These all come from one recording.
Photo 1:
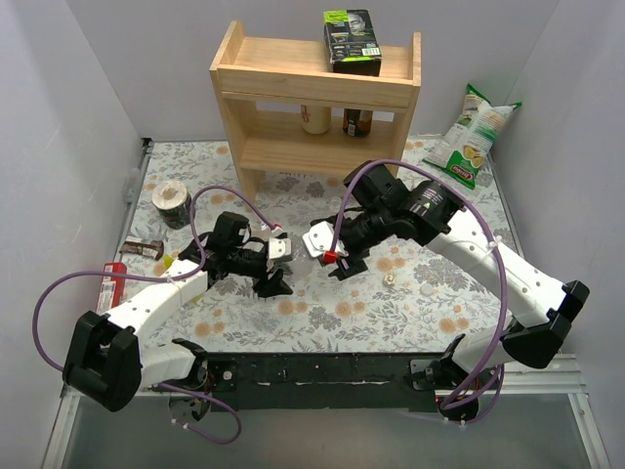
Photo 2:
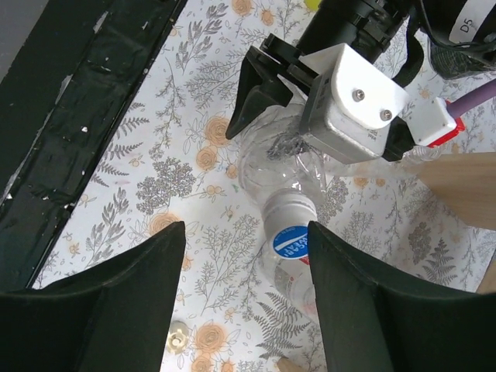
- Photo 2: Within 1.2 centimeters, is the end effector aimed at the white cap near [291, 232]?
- no
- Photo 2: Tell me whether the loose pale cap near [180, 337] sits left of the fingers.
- yes
